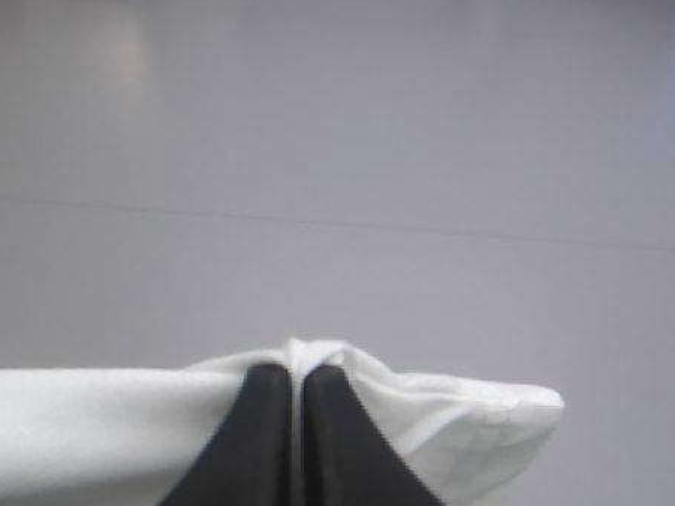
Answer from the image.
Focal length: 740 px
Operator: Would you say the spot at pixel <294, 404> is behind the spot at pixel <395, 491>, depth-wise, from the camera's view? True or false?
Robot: true
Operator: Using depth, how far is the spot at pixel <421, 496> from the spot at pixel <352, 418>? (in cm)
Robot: 1.8 centimetres
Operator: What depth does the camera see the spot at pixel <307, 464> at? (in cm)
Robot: 10.2 centimetres
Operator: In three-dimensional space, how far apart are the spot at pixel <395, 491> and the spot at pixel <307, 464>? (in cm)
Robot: 2.2 centimetres
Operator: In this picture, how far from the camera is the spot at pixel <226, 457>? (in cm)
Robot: 8.9 centimetres
